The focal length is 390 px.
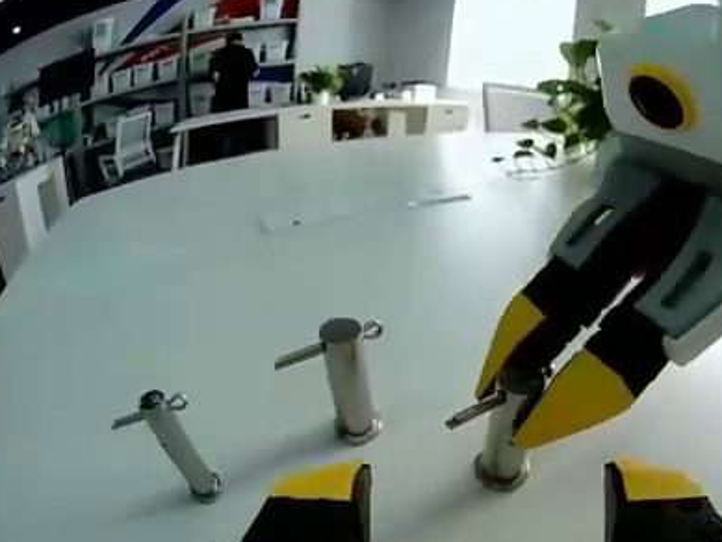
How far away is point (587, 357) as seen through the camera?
0.118m

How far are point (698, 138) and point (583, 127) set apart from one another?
27.17 inches

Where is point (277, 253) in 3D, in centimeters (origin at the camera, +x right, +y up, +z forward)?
(-8.9, 1.9, 41.0)

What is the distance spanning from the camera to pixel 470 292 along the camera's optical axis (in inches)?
12.47

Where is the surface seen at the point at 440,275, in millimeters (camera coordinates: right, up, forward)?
(71, -4, 346)

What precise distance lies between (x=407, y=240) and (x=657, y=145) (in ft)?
1.024

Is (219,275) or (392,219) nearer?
(219,275)

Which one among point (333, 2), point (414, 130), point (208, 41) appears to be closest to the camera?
point (414, 130)

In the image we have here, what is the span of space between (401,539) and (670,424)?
169mm

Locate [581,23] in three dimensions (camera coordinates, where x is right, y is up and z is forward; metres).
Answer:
(1.468, 1.918, 2.174)

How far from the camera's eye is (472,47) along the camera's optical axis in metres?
3.627

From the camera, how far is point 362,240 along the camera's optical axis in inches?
16.73

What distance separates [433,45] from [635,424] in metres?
4.991

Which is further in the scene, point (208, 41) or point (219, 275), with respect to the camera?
point (208, 41)

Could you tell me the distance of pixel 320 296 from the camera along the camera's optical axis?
328 mm

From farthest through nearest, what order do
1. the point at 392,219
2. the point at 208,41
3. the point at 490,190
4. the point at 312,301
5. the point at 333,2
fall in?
the point at 333,2 → the point at 208,41 → the point at 490,190 → the point at 392,219 → the point at 312,301

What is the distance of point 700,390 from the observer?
179 mm

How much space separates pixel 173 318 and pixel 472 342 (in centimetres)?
24.6

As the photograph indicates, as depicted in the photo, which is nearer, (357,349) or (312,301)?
(357,349)

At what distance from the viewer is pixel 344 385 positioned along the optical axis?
0.575ft

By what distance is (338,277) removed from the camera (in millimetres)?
353

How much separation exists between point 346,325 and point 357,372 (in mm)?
21

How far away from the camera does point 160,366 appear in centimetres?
25.6
